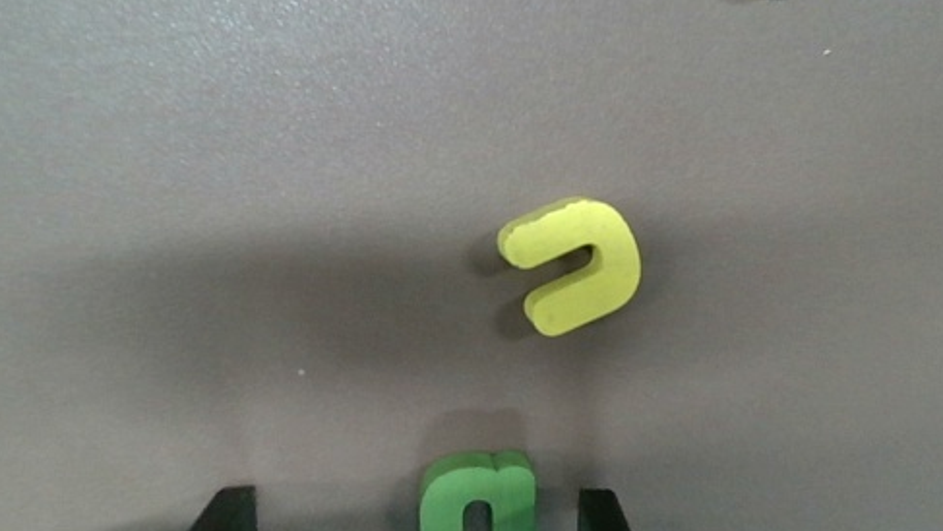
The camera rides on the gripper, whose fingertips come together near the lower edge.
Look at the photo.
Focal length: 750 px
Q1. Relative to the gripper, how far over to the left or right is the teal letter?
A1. Right: 0.011 metres.

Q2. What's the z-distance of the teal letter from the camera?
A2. About 0.146 metres.

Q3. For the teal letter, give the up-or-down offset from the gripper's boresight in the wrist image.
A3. Up: 0.016 metres.

